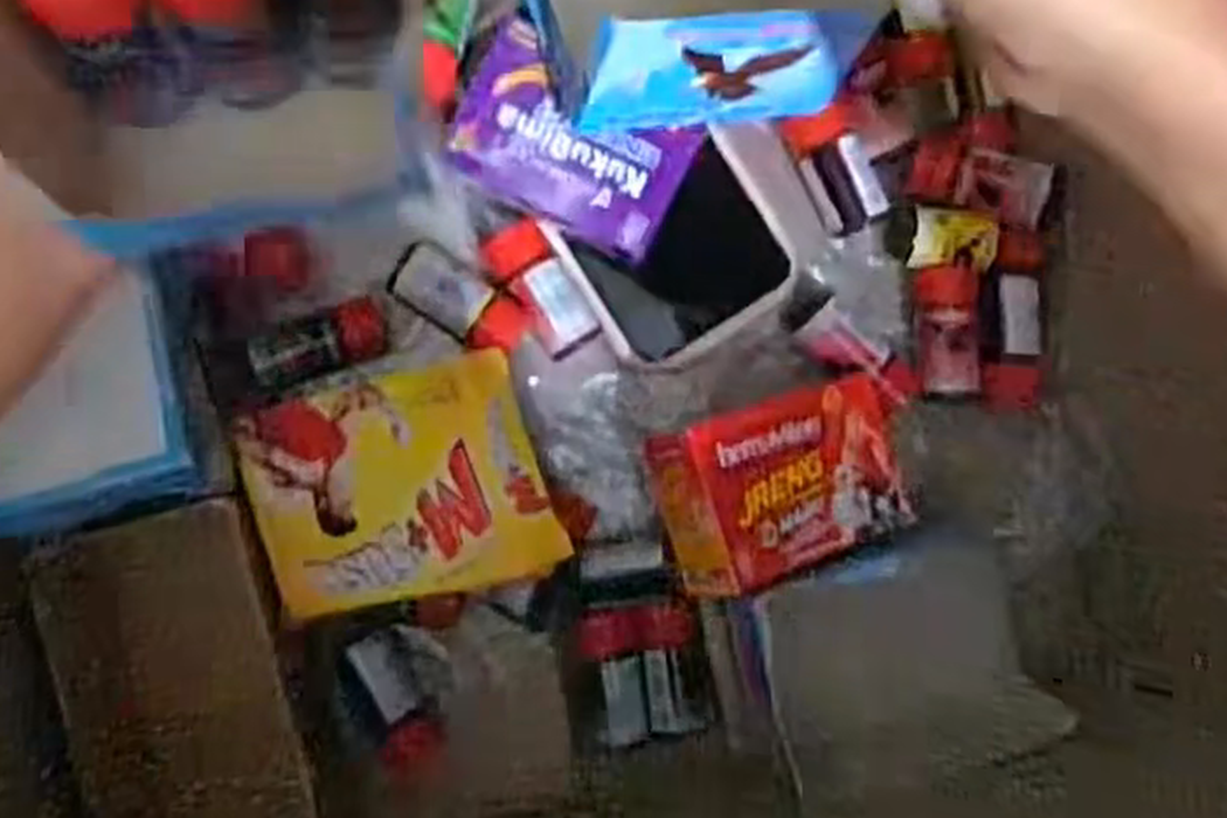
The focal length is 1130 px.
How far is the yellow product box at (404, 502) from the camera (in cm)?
38.0
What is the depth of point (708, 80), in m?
0.388
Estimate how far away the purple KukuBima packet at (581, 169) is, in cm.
41.9
